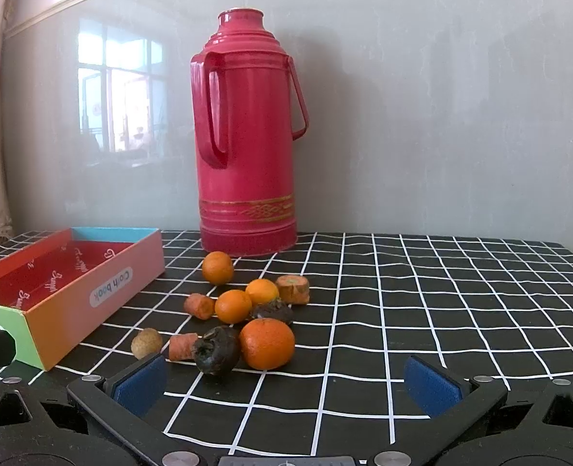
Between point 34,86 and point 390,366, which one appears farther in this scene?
point 34,86

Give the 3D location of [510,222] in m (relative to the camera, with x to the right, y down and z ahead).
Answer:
(0.401, -0.028, 0.557)

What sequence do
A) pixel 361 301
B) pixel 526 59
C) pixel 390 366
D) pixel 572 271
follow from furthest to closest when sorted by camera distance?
pixel 526 59 → pixel 572 271 → pixel 361 301 → pixel 390 366

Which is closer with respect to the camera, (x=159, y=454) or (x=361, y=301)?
(x=159, y=454)

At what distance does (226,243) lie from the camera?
49.9 centimetres

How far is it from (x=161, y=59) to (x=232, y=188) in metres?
0.337

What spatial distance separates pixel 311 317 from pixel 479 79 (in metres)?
0.495

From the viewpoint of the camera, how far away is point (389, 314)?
0.334m

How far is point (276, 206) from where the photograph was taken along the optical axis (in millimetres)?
503

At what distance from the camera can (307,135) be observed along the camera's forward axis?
59.0cm

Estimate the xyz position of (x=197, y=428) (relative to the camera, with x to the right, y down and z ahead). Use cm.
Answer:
(-5.5, 11.9, 19.4)

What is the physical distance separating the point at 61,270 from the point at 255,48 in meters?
0.407

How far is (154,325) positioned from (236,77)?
0.319 metres

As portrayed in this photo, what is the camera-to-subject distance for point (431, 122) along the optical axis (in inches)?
21.57

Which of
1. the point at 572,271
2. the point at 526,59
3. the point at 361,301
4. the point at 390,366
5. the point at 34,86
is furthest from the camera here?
the point at 34,86

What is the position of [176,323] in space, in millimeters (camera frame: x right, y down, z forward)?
(-105, 84, 324)

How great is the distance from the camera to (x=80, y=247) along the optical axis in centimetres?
47.0

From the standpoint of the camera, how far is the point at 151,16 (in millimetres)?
579

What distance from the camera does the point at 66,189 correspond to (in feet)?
2.294

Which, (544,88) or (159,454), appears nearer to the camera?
(159,454)

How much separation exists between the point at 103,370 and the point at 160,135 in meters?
0.493

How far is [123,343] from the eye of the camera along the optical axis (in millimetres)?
288

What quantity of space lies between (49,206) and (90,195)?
0.466 ft
